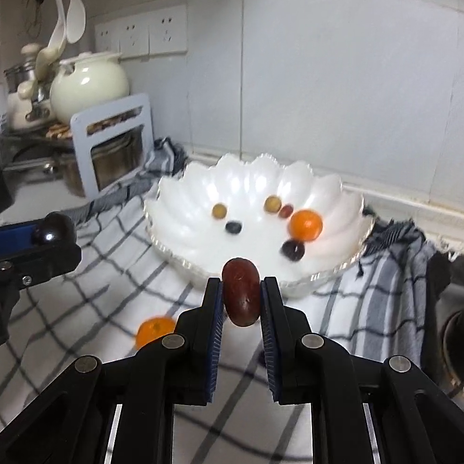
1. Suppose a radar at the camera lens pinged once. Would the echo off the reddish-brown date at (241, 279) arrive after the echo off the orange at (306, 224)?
no
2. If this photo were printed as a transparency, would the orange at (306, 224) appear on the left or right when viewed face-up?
right
